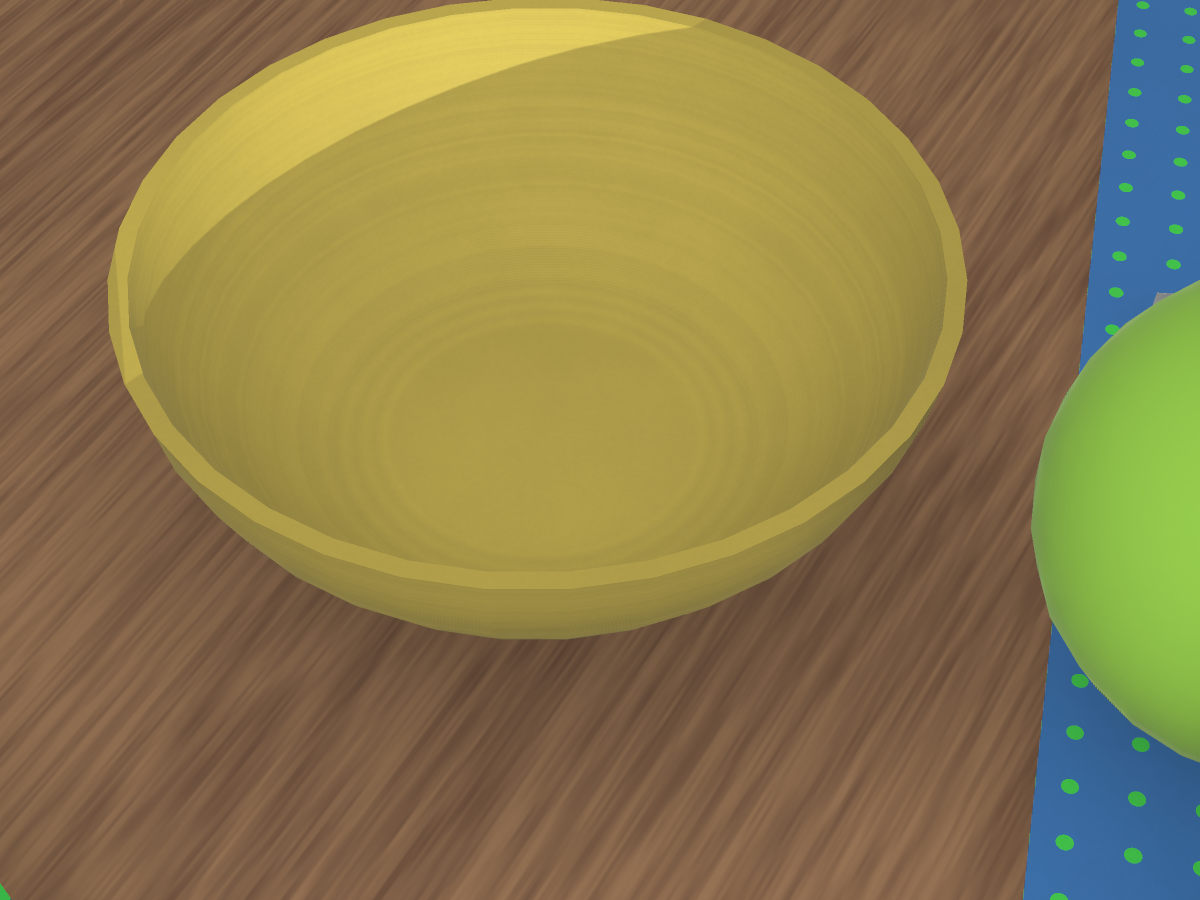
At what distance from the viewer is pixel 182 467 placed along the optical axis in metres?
0.299

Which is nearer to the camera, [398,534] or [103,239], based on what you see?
[398,534]

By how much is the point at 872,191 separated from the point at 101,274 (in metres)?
0.142

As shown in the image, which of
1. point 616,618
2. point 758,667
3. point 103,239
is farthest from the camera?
point 103,239

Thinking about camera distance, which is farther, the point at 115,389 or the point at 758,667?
the point at 115,389

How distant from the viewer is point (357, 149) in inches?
14.57

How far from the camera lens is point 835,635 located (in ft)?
1.091

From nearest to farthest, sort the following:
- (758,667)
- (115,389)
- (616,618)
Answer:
(616,618) → (758,667) → (115,389)

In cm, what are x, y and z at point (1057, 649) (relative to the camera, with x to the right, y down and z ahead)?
(7.1, 3.1, 33.0)

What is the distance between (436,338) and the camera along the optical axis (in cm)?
37.0

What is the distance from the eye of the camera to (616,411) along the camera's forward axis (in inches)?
14.14

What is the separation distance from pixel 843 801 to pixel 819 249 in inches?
3.88

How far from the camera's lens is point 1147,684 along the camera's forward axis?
0.286m

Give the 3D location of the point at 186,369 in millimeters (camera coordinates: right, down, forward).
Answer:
(-66, -13, 335)

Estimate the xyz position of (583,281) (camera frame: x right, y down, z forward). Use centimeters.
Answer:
(-0.3, -3.0, 37.9)

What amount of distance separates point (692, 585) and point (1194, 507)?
0.067m

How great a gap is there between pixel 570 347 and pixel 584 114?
0.043 m

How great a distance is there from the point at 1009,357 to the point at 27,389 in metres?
0.172

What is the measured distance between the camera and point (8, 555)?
1.127 feet

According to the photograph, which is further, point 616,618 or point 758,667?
point 758,667

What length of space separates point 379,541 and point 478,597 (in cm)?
5.8

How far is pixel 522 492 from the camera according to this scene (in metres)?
0.347

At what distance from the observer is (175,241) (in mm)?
342
